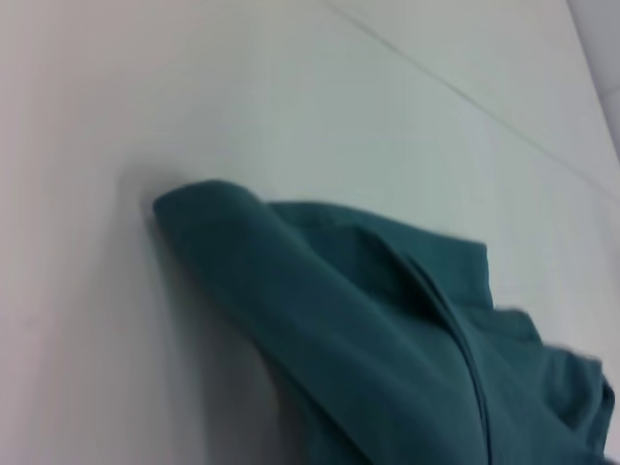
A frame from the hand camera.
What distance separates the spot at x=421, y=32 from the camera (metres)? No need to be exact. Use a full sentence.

The range from the camera to the spot at x=421, y=32 is 0.48 metres.

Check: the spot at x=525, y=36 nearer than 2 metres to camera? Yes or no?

yes

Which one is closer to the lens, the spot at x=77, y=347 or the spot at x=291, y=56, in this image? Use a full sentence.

Out of the spot at x=77, y=347 and the spot at x=291, y=56, closest to the camera is the spot at x=77, y=347.

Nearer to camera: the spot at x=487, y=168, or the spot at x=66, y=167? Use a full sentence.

Comparing the spot at x=487, y=168 and the spot at x=66, y=167, the smaller distance from the camera belongs to the spot at x=66, y=167.

